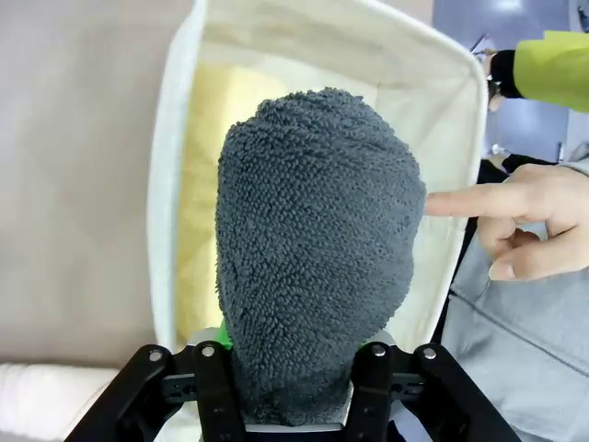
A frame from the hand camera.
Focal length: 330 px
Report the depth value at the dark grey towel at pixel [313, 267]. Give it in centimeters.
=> 9.3
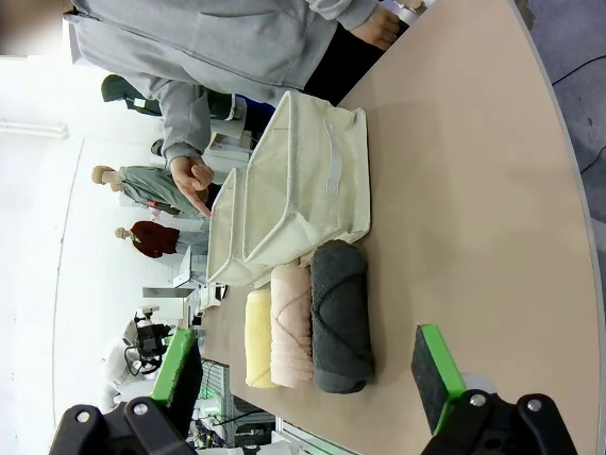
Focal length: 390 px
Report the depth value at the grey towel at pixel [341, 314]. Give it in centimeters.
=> 49.2
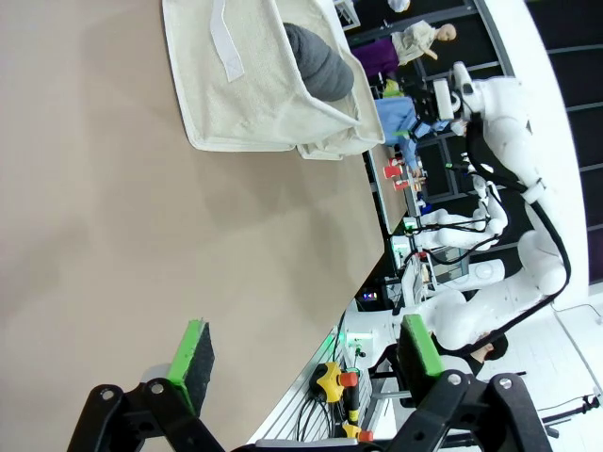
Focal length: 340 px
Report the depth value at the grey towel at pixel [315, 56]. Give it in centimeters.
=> 37.8
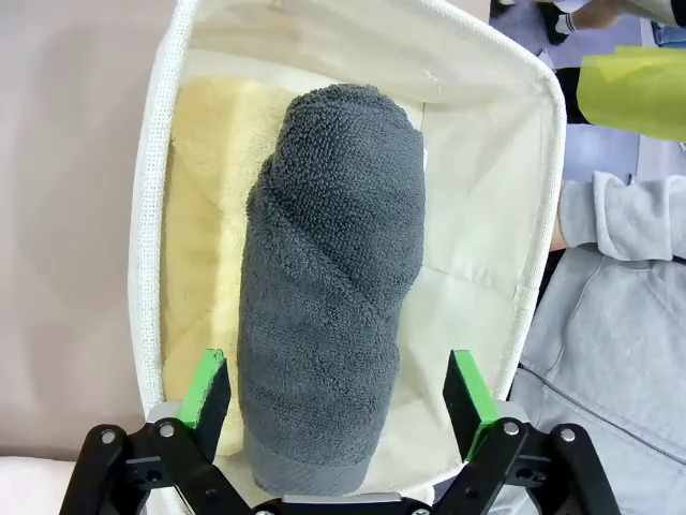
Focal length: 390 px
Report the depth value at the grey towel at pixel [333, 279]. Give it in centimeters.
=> 15.6
